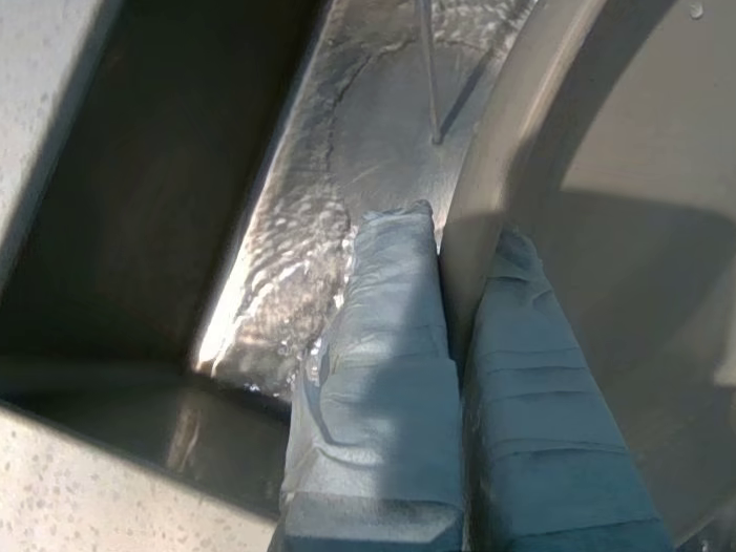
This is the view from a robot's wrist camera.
Along the viewing direction, how far away is point 240,152?

Around 20.0 inches

Along the viewing direction, how far away is point 158,14?

Around 15.1 inches

Along the viewing direction, how far away is point 326,41?

Around 21.9 inches

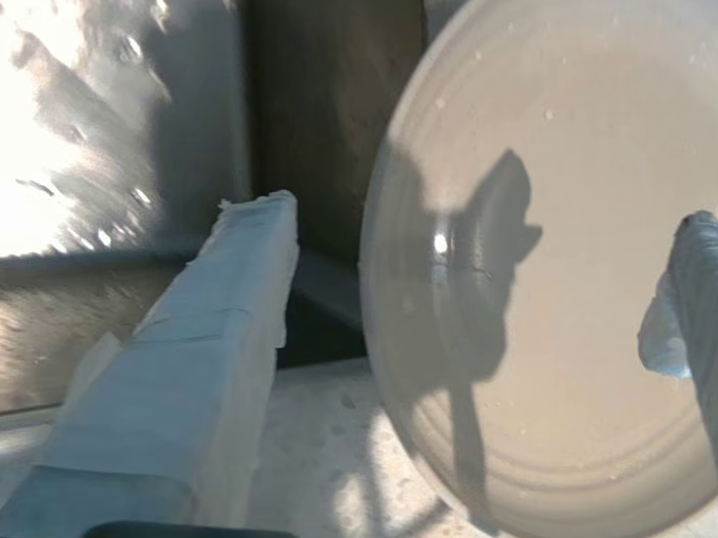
Along the viewing direction, how far away is point 68,124?

Around 14.2 inches

Along the viewing direction, how far away is point 176,52?

Around 14.8 inches

Along the viewing direction, how far away is point 47,121?

Around 14.1 inches

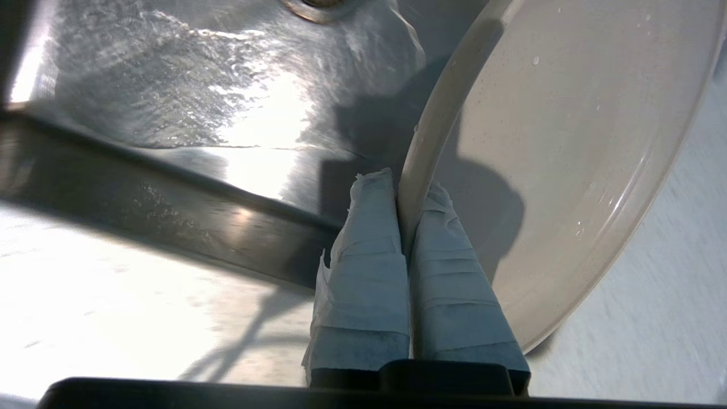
Along the viewing direction, how far away is point 30,333?

Around 7.6 inches

Along the viewing direction, how far away is point 165,358?

Around 8.2 inches

Along the viewing direction, how far away is point 142,334?

Around 8.0 inches

